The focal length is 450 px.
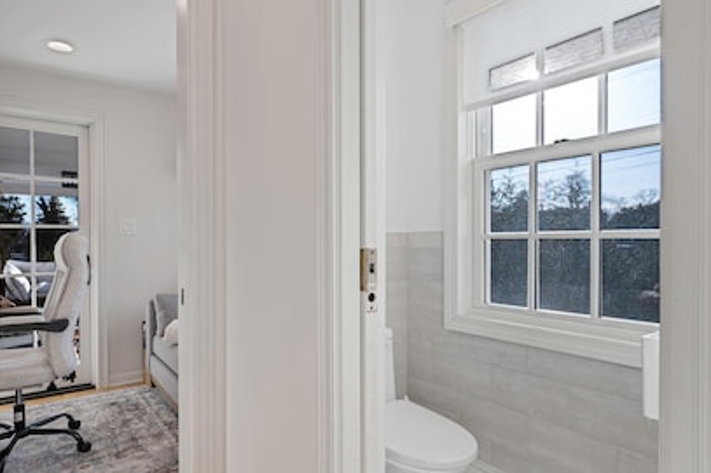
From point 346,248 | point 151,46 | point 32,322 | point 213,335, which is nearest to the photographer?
point 346,248

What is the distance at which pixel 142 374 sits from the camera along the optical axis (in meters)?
3.72

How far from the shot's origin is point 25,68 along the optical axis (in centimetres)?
332

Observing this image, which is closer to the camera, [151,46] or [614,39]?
[614,39]

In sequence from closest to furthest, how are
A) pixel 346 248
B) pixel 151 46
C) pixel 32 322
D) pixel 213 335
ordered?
pixel 346 248 → pixel 213 335 → pixel 32 322 → pixel 151 46

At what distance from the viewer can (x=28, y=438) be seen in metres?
2.55

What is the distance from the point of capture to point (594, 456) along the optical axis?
1.60m

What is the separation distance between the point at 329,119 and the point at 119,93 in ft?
11.1

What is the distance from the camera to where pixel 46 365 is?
2.38 metres

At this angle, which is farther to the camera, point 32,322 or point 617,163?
point 32,322

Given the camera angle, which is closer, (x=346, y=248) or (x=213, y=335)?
(x=346, y=248)

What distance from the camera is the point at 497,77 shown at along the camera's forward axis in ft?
6.80

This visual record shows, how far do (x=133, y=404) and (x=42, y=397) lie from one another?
0.78 meters

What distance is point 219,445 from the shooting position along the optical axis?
1551 millimetres

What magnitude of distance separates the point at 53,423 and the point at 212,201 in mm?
2253

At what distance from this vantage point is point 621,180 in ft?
5.51

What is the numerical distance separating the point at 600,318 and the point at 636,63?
0.90 meters

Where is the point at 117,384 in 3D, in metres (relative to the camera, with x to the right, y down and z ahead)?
(-1.92, 1.20, 3.59)

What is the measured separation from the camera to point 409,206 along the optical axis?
236cm

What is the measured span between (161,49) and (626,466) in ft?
11.0

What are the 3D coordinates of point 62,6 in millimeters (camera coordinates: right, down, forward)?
(-1628, -1273, 2504)

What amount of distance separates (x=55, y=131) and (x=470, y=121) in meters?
3.28

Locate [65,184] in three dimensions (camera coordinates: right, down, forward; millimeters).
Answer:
(-2363, -422, 3646)
